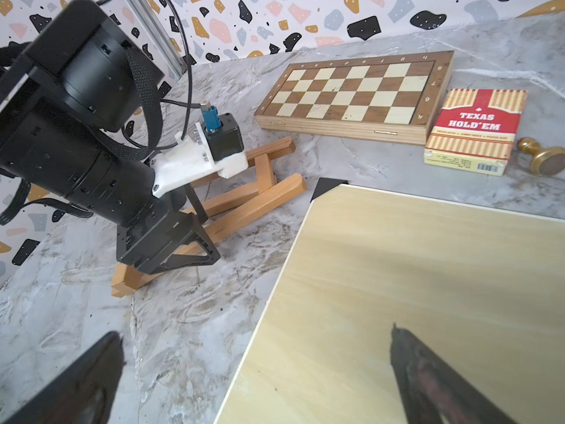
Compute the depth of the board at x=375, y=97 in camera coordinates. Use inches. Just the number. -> 13
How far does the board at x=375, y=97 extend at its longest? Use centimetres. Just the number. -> 24
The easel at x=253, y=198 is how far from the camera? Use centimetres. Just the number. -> 32
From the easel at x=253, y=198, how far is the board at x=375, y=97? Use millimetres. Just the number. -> 190
